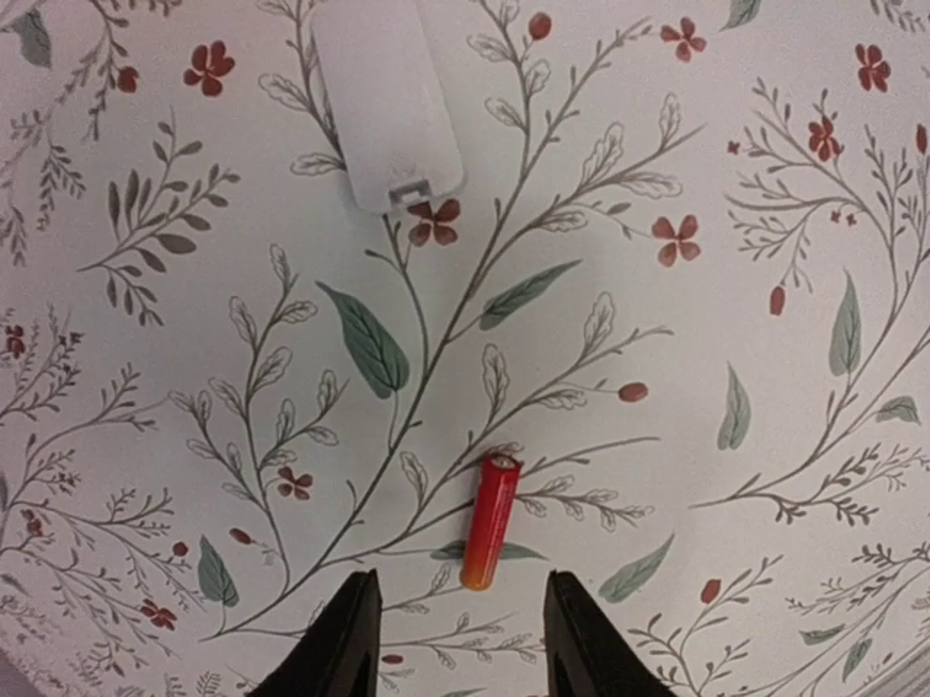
(1) Vertically, in the gripper's view, how far is the red battery seen at (x=499, y=468) from the jaws' center line?
Solution: up 0.003 metres
(2) How far should the end effector advance along its axis to be level with the red battery seen at (x=499, y=468)?
Solution: about 0.039 metres
